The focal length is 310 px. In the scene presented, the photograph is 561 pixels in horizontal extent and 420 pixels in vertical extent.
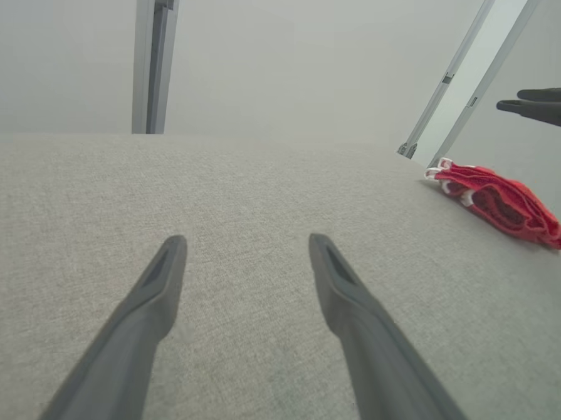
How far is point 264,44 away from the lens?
64.2cm

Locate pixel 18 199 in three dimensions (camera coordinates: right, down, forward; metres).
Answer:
(-0.155, -0.006, 0.169)

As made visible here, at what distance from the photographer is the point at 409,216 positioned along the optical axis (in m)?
0.313

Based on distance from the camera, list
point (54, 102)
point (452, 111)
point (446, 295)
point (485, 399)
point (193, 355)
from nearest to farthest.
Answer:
point (193, 355), point (485, 399), point (446, 295), point (54, 102), point (452, 111)

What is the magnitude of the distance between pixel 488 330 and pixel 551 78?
1001 mm

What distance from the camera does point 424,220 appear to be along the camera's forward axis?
31.7 centimetres

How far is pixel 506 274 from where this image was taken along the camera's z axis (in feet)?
0.936

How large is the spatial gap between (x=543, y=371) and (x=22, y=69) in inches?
26.01

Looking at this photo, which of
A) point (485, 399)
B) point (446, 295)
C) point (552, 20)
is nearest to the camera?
point (485, 399)

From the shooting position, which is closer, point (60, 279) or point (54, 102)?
point (60, 279)

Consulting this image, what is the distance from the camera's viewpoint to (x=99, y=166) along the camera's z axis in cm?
22.8

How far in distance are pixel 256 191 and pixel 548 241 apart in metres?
0.335

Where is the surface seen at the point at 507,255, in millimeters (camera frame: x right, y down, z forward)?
(221, 44, 320)

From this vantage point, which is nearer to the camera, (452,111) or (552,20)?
(552,20)

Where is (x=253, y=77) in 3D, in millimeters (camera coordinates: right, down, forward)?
(-59, -292, 676)

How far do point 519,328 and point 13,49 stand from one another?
2.136 ft

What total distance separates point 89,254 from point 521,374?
255 millimetres

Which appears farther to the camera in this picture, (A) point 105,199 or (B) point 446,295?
(B) point 446,295

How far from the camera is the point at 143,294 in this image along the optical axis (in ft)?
0.245

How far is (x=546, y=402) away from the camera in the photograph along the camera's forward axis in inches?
7.30

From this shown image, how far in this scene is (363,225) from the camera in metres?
0.266

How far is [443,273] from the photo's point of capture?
0.248 m

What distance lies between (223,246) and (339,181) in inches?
7.22
